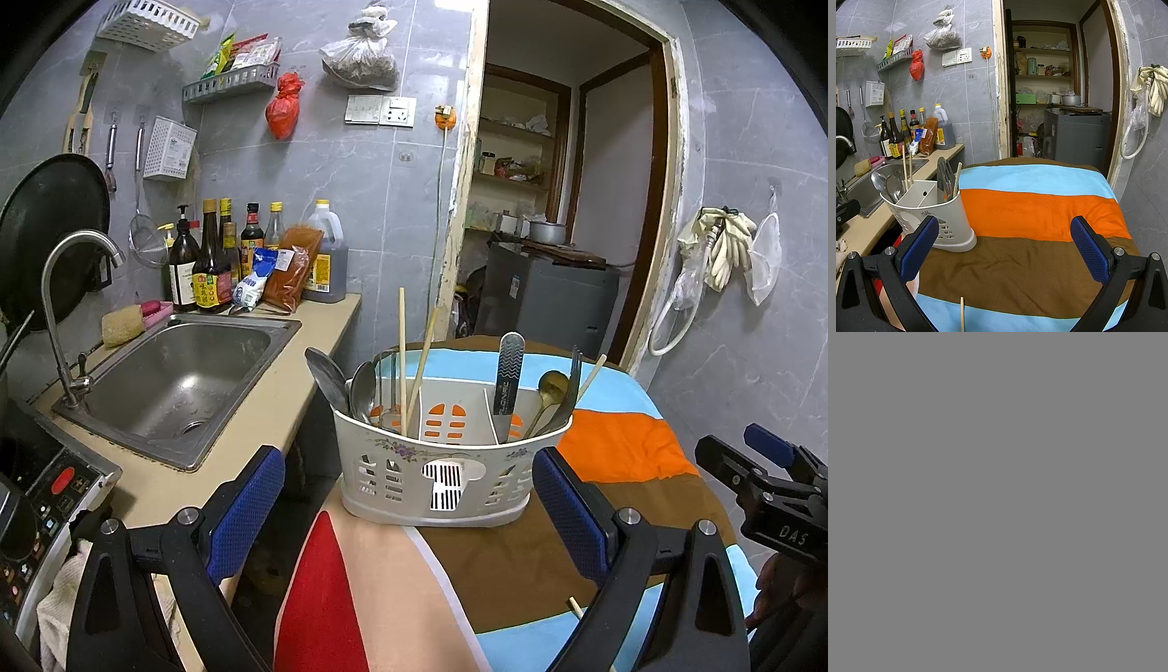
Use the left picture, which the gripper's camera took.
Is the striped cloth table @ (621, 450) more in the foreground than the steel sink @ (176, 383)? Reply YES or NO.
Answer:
YES.
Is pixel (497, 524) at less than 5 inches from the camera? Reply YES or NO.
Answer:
NO.
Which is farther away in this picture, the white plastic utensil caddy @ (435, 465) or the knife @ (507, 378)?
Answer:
the knife
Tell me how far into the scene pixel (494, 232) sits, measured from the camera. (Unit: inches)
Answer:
73.8 inches, roughly.
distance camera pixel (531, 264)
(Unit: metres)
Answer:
That's 1.131 metres.
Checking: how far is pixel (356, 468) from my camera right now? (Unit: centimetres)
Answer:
24.1 centimetres.
